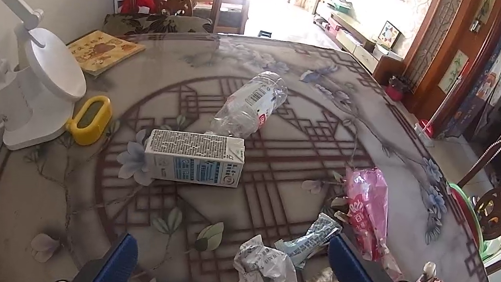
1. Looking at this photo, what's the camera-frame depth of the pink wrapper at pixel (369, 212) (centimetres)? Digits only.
24.3
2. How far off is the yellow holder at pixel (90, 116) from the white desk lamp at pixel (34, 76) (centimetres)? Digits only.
12.1
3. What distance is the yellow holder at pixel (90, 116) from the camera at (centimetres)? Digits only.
30.8
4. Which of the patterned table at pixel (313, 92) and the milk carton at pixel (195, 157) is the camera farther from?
patterned table
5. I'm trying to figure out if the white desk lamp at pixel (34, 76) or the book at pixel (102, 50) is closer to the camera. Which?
white desk lamp
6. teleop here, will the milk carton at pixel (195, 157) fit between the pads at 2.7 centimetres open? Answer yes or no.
no
